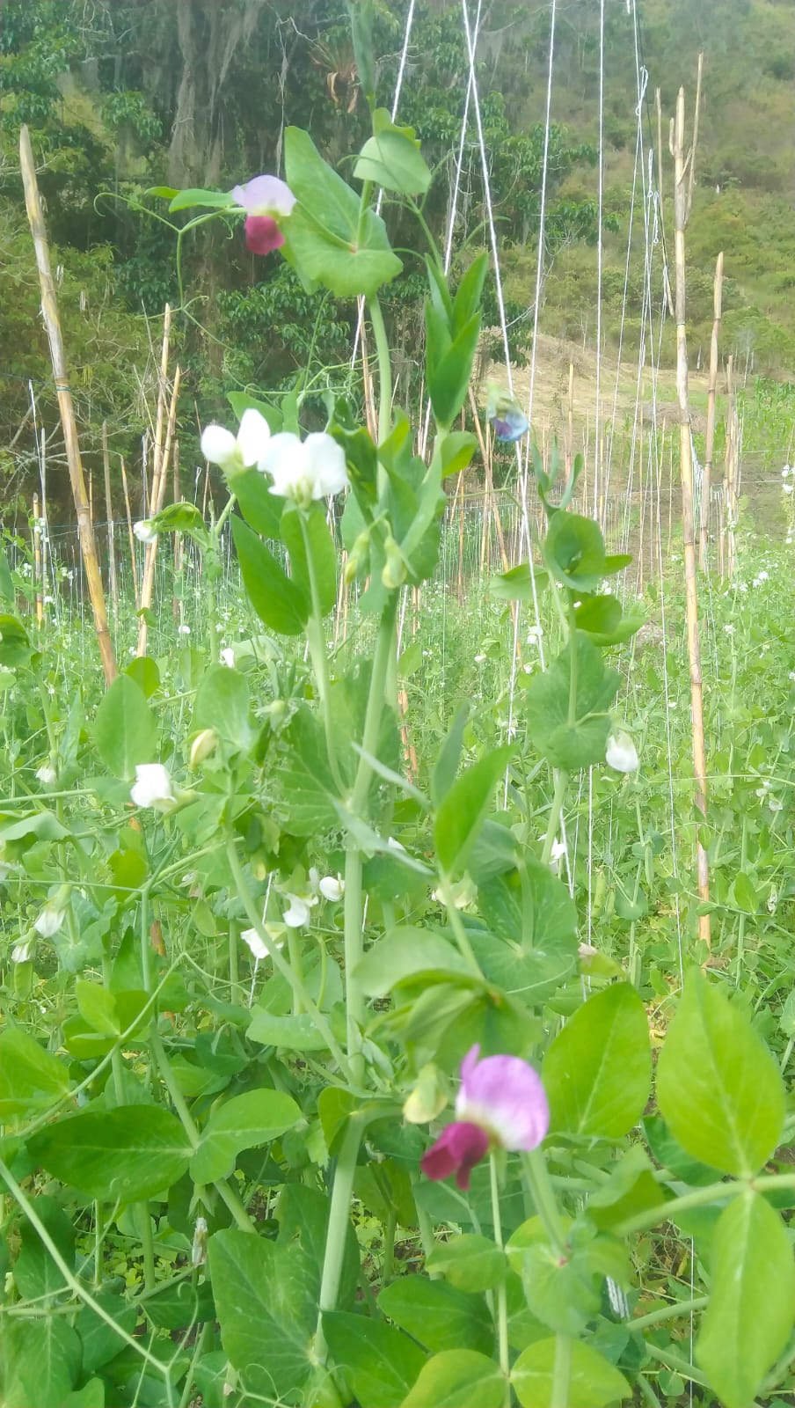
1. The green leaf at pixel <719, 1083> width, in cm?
3.1 cm, roughly.
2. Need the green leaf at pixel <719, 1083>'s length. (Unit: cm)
It's 5.2 cm long.
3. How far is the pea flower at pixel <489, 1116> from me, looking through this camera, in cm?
Approximately 26.7 cm.
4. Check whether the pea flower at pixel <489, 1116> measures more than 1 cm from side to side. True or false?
True
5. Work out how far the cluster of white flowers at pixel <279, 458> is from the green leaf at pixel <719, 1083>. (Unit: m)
About 0.218 m, straight-line.
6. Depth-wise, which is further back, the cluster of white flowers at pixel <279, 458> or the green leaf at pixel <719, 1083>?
The cluster of white flowers, it's more distant.
